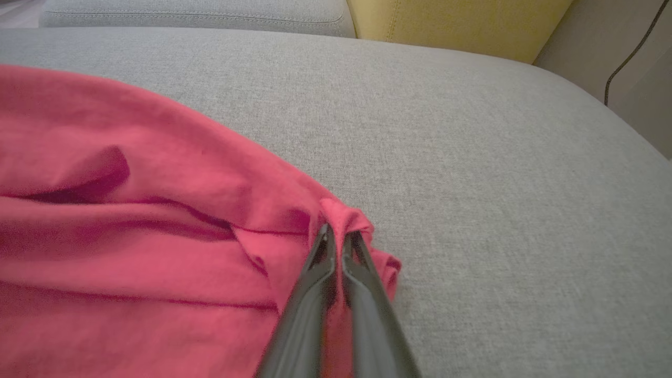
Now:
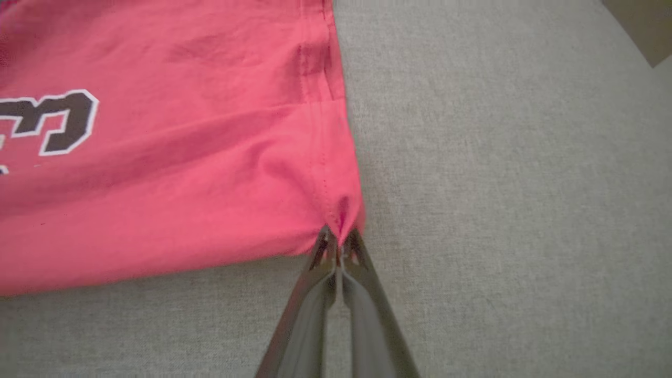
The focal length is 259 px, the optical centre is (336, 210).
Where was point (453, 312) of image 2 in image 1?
out of view
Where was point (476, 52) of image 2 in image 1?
[542, 176]
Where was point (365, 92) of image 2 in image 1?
[432, 222]
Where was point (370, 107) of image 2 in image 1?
[442, 242]
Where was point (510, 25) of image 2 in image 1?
[563, 146]
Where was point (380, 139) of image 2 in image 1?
[461, 288]
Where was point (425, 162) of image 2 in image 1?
[523, 323]
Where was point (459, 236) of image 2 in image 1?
out of view
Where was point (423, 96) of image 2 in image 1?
[501, 228]
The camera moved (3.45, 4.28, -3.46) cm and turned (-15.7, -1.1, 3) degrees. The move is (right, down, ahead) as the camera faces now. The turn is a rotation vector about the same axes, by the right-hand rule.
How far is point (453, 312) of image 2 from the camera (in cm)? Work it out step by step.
In image 1: out of view, so can't triangulate
Estimated depth ≈ 13.2 cm
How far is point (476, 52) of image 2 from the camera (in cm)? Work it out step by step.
In image 1: (542, 176)
Lens distortion: small
With the camera's turn undone = (542, 176) rotated by (15.7, 1.1, -3) degrees = (564, 85)
Shift in x = 564 − 476 = 88 px
Pixels from centre = 564 − 336 = 228 px
Depth = (focal length × move right − pixels from centre × move ahead) ÷ shift = (259 × 3.45 − 228 × (-3.46)) ÷ 88 = (893.55 − (-788.88)) ÷ 88 = 1682.43 ÷ 88 = 19.1 cm
